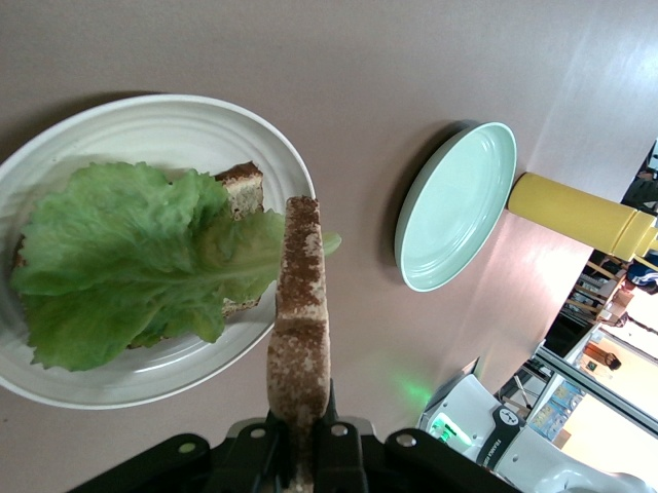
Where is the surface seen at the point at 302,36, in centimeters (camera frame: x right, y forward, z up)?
(-1.8, 24.4, 13.2)

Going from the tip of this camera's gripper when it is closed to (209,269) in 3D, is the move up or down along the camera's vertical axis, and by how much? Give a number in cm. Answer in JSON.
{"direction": "up", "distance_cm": 5.1}

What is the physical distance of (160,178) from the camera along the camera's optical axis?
205mm

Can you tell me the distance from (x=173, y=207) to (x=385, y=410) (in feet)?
1.817

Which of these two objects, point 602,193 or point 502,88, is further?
point 602,193

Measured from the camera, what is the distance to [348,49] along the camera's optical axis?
10.63 inches

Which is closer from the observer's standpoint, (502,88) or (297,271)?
(297,271)

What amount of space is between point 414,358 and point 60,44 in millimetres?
583

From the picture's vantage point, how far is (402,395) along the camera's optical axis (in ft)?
2.204

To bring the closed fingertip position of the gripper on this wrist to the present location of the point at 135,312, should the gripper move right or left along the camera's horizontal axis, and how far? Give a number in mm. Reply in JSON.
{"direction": "left", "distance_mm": 96}

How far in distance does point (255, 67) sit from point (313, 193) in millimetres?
88

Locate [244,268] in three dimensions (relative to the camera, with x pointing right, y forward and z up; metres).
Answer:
(-0.053, 0.238, -0.011)

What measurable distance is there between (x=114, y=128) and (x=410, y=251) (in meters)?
0.326

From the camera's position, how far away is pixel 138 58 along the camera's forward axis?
19.2cm

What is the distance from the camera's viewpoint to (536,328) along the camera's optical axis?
120.1 centimetres

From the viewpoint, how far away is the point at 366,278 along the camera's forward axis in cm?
42.3

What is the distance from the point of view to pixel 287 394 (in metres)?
0.120

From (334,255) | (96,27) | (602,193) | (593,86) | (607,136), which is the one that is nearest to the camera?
(96,27)

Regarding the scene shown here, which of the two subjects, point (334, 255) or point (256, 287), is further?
point (334, 255)

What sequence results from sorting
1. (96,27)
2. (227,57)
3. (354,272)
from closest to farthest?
(96,27) → (227,57) → (354,272)

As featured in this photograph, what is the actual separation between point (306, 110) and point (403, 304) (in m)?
0.309

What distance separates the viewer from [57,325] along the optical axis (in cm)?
19.7

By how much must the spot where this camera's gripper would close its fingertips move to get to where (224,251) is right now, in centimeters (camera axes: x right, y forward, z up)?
(-5.4, 7.4, 6.2)

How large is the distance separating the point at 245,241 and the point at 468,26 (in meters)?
0.272

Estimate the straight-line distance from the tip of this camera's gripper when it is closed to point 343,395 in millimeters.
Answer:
380

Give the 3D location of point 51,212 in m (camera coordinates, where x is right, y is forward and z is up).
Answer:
(-0.132, 0.186, 0.018)

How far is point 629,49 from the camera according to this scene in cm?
61.5
